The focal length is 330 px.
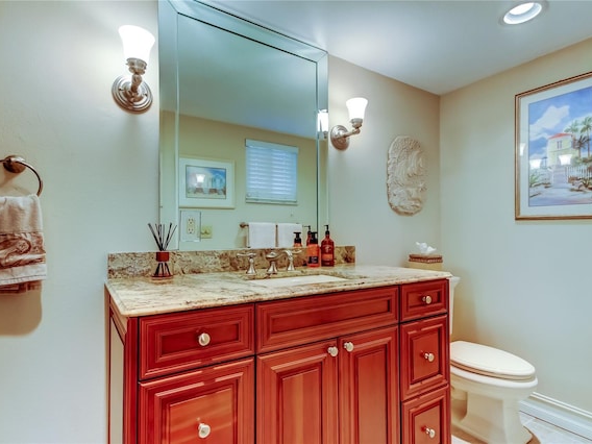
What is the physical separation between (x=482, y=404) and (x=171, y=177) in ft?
6.85

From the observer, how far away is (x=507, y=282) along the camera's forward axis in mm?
2194

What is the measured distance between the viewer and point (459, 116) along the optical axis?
2.48 meters

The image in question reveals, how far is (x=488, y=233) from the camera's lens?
7.53ft

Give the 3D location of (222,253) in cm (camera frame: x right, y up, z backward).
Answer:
(-36, -16, -162)

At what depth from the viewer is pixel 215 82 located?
167cm

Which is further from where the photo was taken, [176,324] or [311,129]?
[311,129]

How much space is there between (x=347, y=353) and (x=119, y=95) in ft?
4.55

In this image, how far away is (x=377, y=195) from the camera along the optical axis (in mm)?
2230

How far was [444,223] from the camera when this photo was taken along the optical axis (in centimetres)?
257

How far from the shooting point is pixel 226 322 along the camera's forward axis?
101 centimetres

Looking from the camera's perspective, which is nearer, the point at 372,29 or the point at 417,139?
the point at 372,29

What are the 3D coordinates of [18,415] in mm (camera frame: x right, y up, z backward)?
(-991, -691, -1204)

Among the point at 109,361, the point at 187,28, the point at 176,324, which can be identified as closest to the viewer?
the point at 176,324

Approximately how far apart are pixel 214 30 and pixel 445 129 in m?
1.85

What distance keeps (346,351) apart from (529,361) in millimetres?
1581

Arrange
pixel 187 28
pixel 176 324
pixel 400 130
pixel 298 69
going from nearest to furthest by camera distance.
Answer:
pixel 176 324, pixel 187 28, pixel 298 69, pixel 400 130

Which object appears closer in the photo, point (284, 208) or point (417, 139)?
point (284, 208)

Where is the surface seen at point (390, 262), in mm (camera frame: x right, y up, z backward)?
(657, -278, -2273)

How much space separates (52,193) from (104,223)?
20 cm

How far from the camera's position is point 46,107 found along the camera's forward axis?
4.16 ft

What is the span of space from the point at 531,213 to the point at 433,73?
1.12 meters

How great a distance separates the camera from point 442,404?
1552mm
